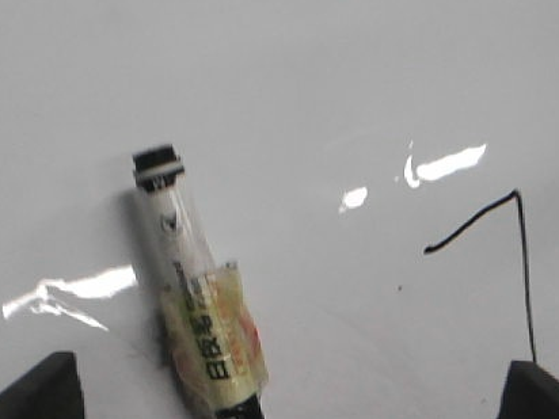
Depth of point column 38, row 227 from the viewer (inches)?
7.8in
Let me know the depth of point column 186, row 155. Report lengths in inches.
8.6in
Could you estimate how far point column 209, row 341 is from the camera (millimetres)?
200mm
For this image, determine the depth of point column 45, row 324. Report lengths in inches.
7.8in
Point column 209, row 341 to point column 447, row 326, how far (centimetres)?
10.5cm
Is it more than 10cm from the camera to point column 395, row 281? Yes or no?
Yes
